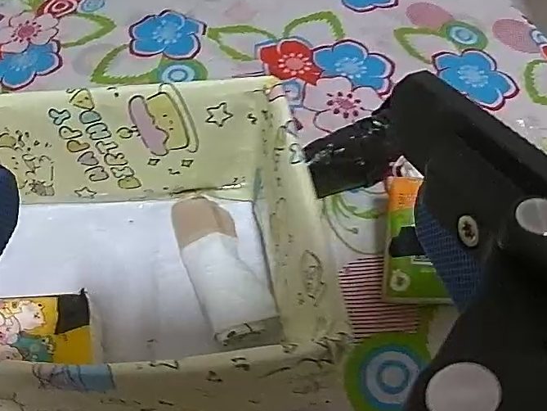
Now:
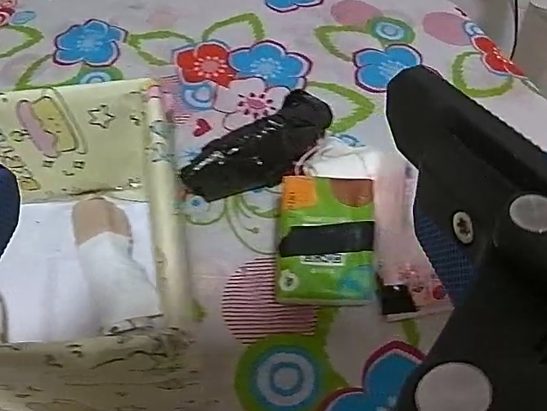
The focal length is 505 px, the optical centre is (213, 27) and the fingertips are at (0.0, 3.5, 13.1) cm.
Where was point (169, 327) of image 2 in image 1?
[336, 332]
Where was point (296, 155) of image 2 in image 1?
[393, 156]
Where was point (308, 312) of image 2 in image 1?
[412, 311]
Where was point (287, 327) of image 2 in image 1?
[391, 326]
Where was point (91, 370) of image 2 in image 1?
[247, 381]
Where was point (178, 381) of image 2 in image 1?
[318, 384]
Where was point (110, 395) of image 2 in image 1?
[242, 402]
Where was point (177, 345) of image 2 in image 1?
[341, 350]
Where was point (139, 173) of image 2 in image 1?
[247, 173]
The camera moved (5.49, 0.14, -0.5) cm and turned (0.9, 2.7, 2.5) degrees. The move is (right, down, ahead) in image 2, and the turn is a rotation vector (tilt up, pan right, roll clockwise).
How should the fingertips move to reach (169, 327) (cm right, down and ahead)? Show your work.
Match in image 1: (336, 332)
Lens distortion: too large to triangulate
Estimated depth ≈ 15.3 cm
Right of the camera ≈ -1.5 cm
Down from the camera ≈ 10.4 cm
Offset = (right, down, depth) − fingertips = (-1.5, 10.4, 15.3) − (0.0, 3.5, 13.1) = (-1.5, 6.9, 2.2) cm
Between the fingers? no
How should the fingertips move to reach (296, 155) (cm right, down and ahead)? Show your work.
Match in image 1: (393, 156)
Lens distortion: too large to triangulate
Estimated depth ≈ 32.2 cm
Right of the camera ≈ 5.5 cm
Down from the camera ≈ 8.4 cm
Offset = (right, down, depth) − fingertips = (5.5, 8.4, 32.2) − (0.0, 3.5, 13.1) = (5.5, 4.9, 19.1) cm
Between the fingers? no
